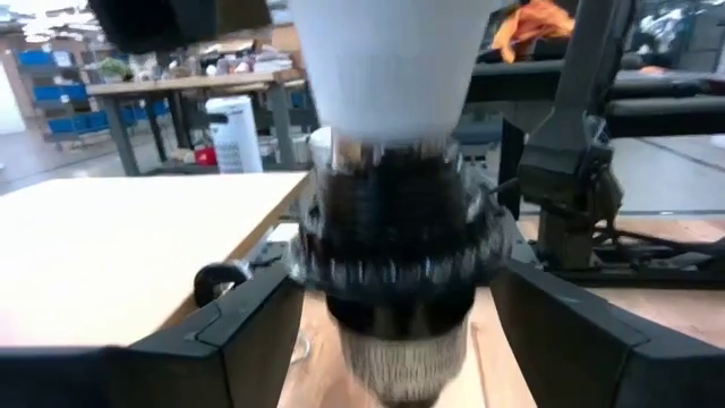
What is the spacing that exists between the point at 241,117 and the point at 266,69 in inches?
32.34

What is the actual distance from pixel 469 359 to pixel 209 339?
30.4cm

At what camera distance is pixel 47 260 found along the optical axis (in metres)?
0.546

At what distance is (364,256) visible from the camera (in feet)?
0.268

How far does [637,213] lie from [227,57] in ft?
8.908

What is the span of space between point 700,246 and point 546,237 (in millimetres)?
157

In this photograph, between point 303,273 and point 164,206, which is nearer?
point 303,273

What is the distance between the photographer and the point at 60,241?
0.607 metres

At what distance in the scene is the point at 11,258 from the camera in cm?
55.9

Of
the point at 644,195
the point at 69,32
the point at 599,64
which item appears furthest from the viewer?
the point at 69,32

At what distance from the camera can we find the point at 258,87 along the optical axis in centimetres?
236.8

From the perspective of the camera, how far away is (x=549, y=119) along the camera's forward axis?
1.205 ft

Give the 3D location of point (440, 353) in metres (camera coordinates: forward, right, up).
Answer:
(0.094, 0.019, -0.037)

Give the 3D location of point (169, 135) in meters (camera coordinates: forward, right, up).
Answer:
(3.588, -1.932, 0.707)

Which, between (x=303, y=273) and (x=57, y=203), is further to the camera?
(x=57, y=203)

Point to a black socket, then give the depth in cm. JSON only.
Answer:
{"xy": [390, 237], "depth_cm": 8.1}

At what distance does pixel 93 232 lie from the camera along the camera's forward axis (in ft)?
2.077

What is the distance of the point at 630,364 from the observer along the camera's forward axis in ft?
0.189
